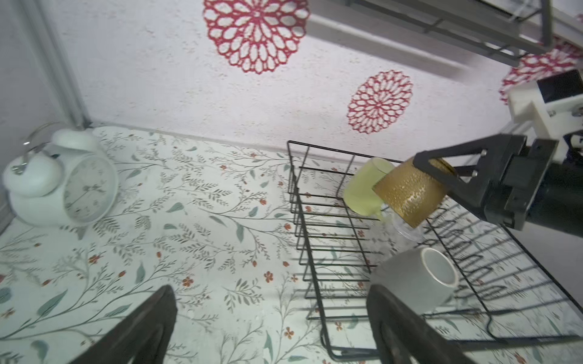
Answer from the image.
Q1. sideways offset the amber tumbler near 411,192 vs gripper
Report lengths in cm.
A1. 15.8 cm right

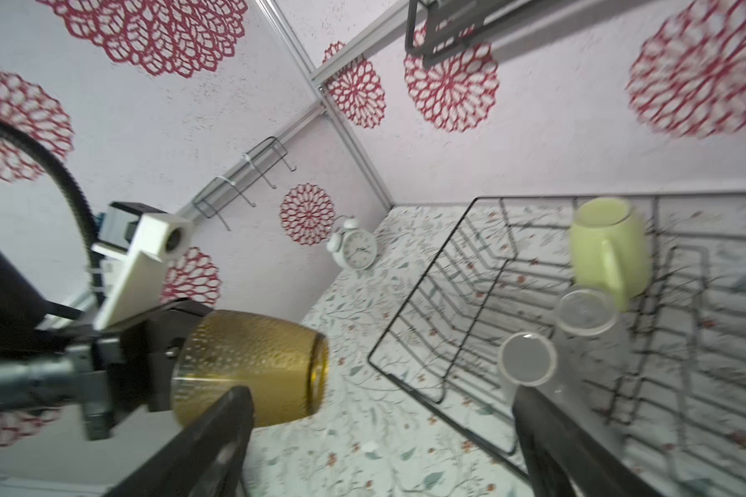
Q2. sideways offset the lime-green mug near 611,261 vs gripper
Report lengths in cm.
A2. 25.5 cm right

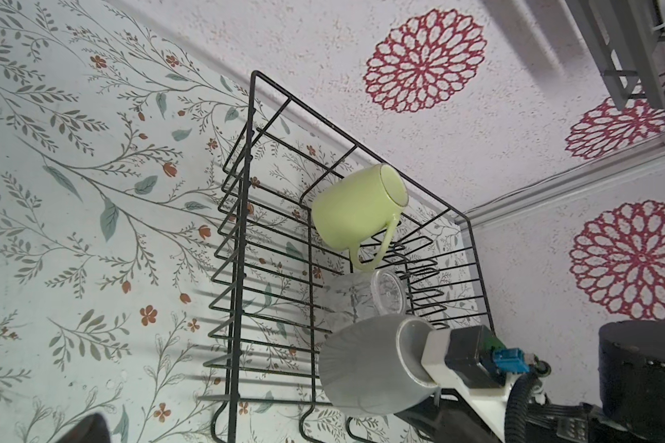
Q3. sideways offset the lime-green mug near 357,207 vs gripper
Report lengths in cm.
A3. 8.7 cm right

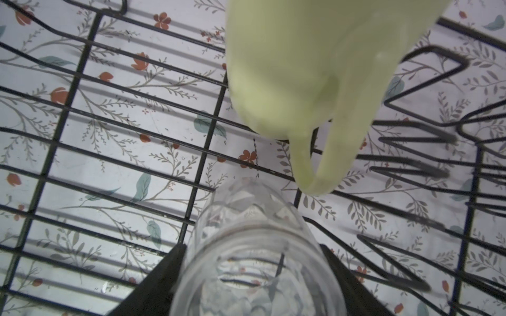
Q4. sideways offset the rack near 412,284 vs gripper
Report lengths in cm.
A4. 15.0 cm right

